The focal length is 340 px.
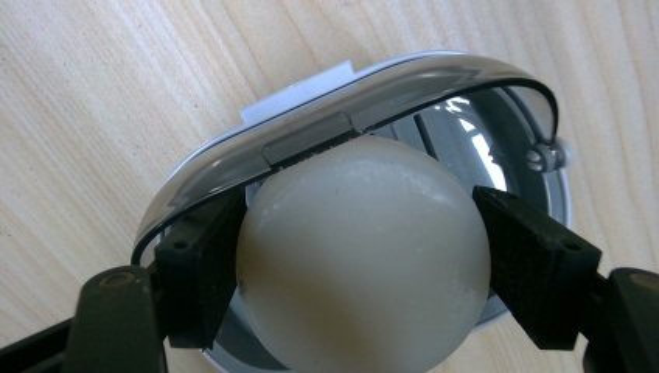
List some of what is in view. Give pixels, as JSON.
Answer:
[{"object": "shallow silver container", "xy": [235, 165]}]

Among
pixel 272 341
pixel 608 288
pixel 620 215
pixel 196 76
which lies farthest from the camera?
pixel 620 215

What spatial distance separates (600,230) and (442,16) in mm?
130

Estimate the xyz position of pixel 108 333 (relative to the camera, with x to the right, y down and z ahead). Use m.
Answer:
(-0.034, 0.022, 0.051)

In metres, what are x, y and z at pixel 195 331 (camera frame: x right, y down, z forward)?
(-0.028, 0.030, 0.069)

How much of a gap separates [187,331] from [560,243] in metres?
0.078

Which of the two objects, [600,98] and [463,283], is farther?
[600,98]

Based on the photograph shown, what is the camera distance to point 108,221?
0.147m

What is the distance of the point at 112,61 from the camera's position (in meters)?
0.125

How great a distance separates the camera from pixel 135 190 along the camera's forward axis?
0.468ft

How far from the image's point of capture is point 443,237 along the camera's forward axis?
0.254ft

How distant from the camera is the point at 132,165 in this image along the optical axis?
0.139m

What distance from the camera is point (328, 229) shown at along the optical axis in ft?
0.249

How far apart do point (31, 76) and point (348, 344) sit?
0.481ft

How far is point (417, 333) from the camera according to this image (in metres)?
0.082

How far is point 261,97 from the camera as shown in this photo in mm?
133

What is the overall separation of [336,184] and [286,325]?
0.121ft

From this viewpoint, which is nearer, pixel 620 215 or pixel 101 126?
pixel 101 126
